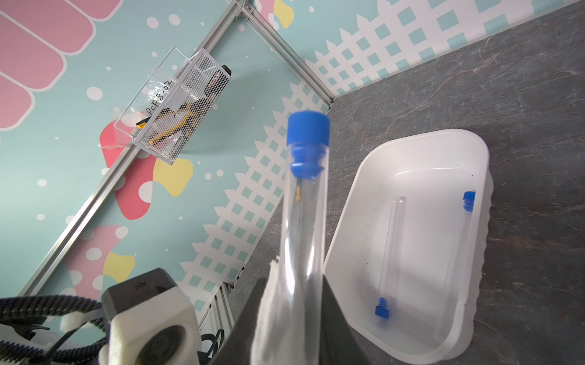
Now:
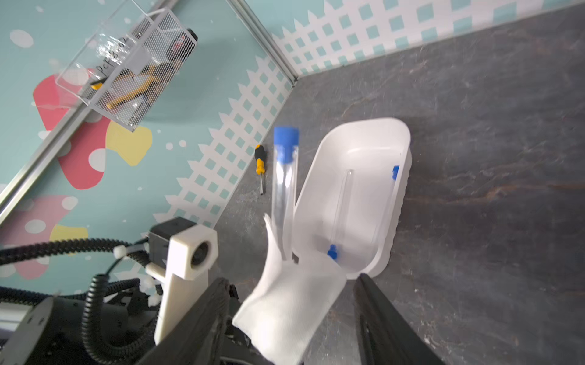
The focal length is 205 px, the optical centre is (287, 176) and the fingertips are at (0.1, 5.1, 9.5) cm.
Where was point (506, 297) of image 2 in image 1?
out of view
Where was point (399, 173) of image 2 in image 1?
[477, 202]
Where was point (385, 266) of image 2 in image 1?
[469, 345]
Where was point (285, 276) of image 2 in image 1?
out of view
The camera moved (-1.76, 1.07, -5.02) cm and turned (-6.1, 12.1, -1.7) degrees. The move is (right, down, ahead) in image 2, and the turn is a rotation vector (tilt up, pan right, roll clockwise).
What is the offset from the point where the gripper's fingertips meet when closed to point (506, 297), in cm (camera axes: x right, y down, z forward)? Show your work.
In image 1: out of view, so can't triangulate
Depth by eye: about 21.5 cm
Right of the camera: about 23.0 cm
Down from the camera: about 11.9 cm
From the fingertips = (right, down, depth) - fingertips = (23.0, 11.9, 21.5) - (0.1, 5.1, 9.5) = (22.9, 6.8, 12.0) cm
Would the fingertips close on that exact spot? no
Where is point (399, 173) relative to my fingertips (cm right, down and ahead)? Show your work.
In image 1: (477, 202)
Lens distortion: small, but non-square pixels can throw off triangulation
Depth by eye: about 28.4 cm
Right of the camera = (x - centre x) * depth / focal length = (399 - 287) * 28.4 / 205 = 15.5 cm
Down from the camera = (y - centre y) * depth / focal length = (173 - 176) * 28.4 / 205 = -0.4 cm
From the fingertips = (right, down, depth) - fingertips = (15.5, -0.4, 28.4) - (0.1, 5.1, 9.5) = (15.4, -5.5, 18.9) cm
Would the fingertips close on that exact spot? no
